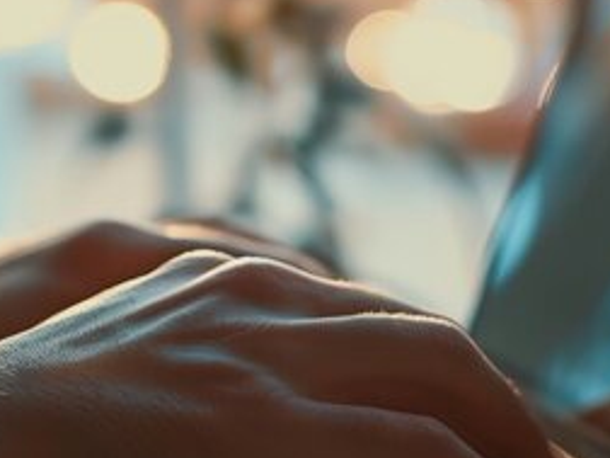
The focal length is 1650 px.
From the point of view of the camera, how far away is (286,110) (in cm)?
207

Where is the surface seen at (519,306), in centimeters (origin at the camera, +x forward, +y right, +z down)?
(91, 12, 4)

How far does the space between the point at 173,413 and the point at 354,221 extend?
5.16 feet

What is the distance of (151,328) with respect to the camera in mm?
555

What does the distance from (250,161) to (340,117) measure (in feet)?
0.42

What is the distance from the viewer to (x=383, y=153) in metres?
2.07

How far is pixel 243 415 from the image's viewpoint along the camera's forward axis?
526mm

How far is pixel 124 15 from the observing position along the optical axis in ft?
6.91

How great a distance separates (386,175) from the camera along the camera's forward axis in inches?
82.0

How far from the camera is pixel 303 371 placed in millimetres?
552

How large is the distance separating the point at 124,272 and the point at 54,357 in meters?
0.21

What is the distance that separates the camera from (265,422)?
20.7 inches

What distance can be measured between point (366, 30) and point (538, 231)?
116 centimetres

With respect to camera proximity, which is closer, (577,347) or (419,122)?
(577,347)

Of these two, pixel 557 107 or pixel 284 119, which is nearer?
pixel 557 107

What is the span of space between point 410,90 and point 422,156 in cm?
8

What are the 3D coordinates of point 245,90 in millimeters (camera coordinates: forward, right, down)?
(2061, -74, -172)

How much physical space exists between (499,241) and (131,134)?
118 cm

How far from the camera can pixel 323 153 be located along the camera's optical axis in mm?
2049

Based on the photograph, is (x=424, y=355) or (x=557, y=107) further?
(x=557, y=107)

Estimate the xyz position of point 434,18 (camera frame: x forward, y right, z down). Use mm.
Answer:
(2080, 161, -263)

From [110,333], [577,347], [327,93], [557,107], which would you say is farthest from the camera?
[327,93]

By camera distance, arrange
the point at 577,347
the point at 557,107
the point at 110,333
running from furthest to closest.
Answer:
the point at 557,107, the point at 577,347, the point at 110,333
